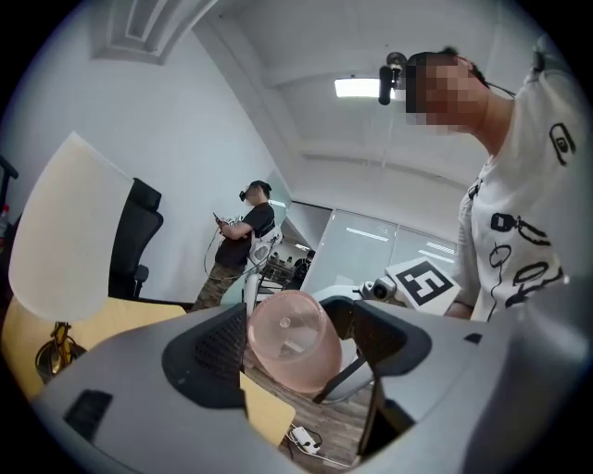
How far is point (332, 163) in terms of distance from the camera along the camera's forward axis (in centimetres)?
262.4

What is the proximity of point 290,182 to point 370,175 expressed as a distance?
5.004 feet

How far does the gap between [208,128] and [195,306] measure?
1612mm

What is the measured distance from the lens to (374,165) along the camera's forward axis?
7.303 ft

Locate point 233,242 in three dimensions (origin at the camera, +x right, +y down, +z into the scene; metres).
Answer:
(-0.486, 0.048, 0.991)

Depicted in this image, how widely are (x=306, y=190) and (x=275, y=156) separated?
84.3 cm

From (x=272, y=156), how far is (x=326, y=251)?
1743 millimetres

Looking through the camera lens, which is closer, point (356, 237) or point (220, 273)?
point (220, 273)

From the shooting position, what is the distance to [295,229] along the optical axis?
350.6cm

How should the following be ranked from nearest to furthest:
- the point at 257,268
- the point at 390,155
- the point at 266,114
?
the point at 257,268, the point at 266,114, the point at 390,155

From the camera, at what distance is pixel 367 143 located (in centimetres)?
199.7

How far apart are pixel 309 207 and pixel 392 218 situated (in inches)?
59.60

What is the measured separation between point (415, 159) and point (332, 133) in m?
1.500

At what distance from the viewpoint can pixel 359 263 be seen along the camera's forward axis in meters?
1.947

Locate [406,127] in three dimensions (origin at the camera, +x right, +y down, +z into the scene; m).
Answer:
(1.544, -1.565, 1.408)

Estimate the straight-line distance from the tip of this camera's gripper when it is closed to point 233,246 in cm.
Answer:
100.2

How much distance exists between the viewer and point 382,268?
1.816 meters

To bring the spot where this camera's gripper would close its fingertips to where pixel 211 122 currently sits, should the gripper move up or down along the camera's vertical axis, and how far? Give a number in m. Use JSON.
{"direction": "up", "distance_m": 1.206}

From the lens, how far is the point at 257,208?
103.6 centimetres

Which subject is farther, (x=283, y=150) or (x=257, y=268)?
(x=283, y=150)

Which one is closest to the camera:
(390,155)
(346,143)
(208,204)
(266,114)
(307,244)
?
(208,204)

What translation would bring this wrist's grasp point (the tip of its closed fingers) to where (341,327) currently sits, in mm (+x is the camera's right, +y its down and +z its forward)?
(47, 65, 47)

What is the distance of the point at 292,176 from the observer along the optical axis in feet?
8.883

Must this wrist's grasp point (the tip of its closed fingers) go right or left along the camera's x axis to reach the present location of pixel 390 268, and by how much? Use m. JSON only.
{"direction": "right", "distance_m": 0.110}

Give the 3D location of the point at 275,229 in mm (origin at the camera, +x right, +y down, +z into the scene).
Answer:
(-191, -54, 1138)

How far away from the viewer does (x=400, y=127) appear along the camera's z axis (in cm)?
145.5

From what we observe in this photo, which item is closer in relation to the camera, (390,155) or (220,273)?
(220,273)
